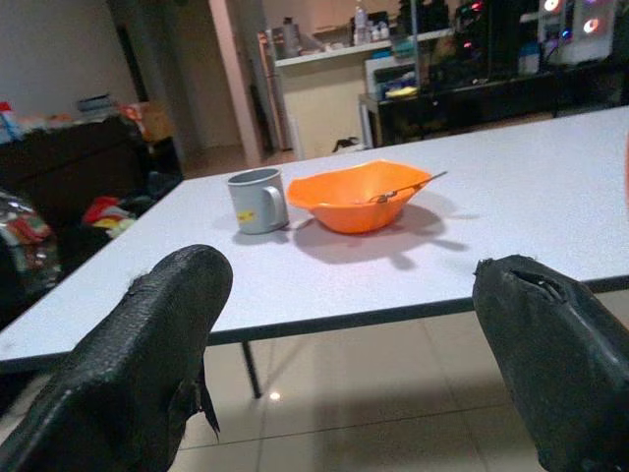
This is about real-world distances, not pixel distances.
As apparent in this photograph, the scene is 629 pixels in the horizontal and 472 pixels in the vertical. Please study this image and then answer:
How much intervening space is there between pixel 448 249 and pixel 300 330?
0.637ft

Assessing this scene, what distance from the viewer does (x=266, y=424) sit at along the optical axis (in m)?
1.027

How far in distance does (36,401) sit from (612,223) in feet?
1.709

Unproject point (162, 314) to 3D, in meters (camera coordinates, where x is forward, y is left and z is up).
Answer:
(0.068, 0.026, -0.013)

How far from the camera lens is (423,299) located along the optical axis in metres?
0.375

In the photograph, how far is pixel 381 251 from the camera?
47.0cm

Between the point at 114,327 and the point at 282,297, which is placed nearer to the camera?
the point at 114,327

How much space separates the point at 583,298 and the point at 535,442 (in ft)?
0.101

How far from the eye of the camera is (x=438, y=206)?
1.824 ft

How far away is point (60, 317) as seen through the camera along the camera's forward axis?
452 mm

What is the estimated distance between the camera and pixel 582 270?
372 millimetres

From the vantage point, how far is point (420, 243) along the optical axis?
0.472 meters

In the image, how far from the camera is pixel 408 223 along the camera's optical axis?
1.709 ft

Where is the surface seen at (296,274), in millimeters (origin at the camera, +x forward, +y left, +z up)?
(454, 22, -44)

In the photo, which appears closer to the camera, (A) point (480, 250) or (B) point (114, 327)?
(B) point (114, 327)

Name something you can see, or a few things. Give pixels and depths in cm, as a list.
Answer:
- spoon (406, 189): 48.9 cm

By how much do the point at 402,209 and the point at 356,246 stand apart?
111 mm
